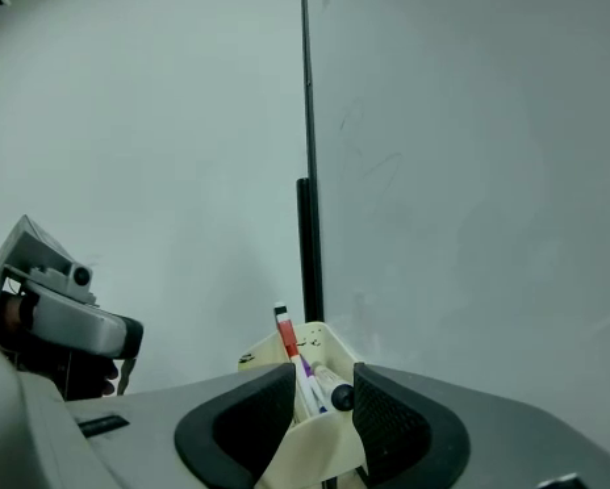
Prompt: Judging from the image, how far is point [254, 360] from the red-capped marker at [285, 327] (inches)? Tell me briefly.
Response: Approximately 2.4 inches.

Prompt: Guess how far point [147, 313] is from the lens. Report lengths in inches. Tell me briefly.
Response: 20.7 inches or so.

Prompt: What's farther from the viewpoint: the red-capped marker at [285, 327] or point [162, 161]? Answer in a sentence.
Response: Point [162, 161] lies farther out.

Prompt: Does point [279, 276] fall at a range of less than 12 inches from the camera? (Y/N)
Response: N

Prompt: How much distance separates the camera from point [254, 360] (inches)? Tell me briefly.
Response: Maybe 7.6 inches.

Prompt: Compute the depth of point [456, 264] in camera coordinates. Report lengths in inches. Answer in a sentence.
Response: The camera is 2.4 inches from point [456, 264].

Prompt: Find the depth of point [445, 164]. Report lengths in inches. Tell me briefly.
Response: Looks like 2.4 inches.

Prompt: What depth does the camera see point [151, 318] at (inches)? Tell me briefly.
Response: About 20.9 inches.

